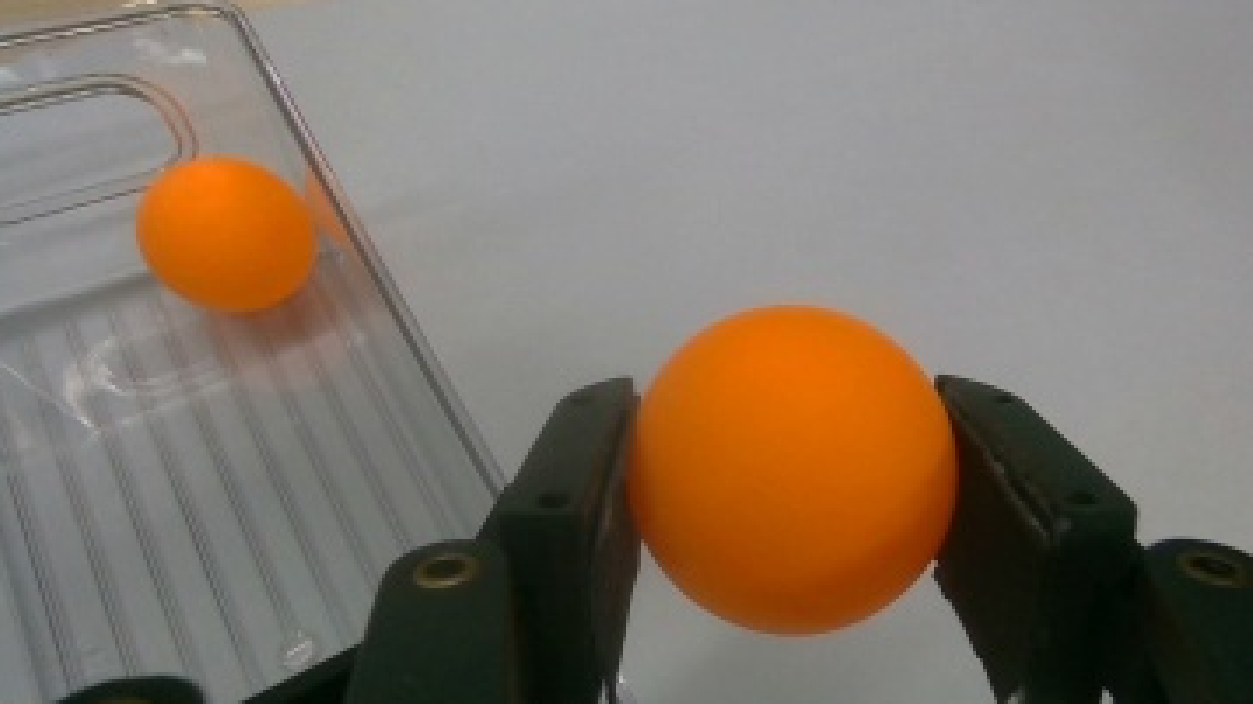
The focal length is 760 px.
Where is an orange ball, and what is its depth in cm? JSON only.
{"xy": [229, 243], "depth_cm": 18.9}
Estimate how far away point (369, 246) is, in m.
0.234
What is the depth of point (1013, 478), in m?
0.076
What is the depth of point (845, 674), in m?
0.194
